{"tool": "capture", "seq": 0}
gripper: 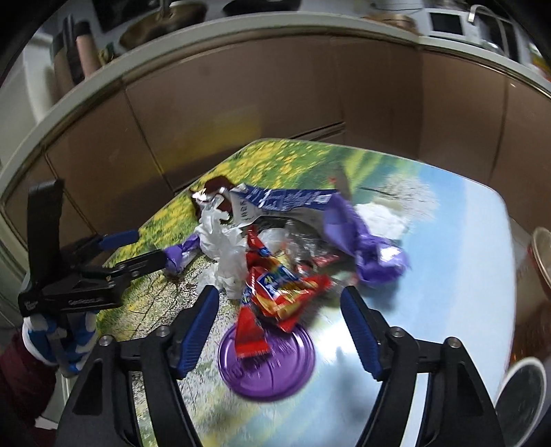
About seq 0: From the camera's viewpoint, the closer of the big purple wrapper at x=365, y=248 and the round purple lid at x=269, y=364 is the round purple lid.
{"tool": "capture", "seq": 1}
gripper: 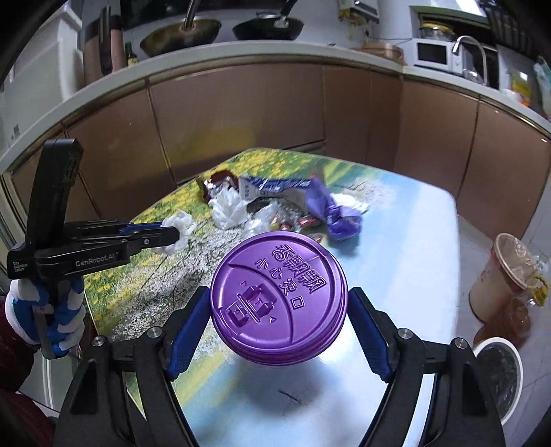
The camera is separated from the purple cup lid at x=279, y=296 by 104 mm.
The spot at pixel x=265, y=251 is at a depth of 121 mm.
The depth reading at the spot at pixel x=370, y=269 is 243 mm.
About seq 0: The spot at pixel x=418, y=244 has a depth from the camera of 203 mm.
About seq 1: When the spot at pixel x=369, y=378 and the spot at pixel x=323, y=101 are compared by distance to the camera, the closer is the spot at pixel x=369, y=378.
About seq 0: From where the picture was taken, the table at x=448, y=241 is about 193 mm away.
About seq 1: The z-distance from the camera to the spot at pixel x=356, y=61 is 597 mm.
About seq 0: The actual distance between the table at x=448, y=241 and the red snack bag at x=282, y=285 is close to 204 mm.
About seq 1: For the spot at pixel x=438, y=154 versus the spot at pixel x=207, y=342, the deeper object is the spot at pixel x=438, y=154.
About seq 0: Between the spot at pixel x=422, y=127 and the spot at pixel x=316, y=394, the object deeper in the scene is the spot at pixel x=422, y=127.
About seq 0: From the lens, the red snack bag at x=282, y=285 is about 150 mm away.
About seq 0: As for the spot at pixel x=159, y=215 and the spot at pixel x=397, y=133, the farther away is the spot at pixel x=397, y=133.
